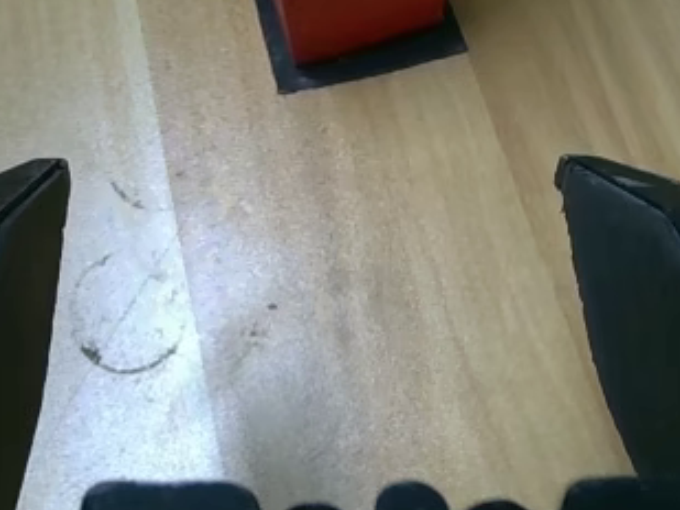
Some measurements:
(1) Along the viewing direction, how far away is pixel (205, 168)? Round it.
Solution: Approximately 0.21 metres
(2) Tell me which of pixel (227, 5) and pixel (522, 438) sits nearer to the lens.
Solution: Pixel (522, 438)
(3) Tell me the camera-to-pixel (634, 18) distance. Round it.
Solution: Approximately 0.22 metres
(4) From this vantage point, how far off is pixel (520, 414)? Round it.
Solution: Approximately 0.19 metres
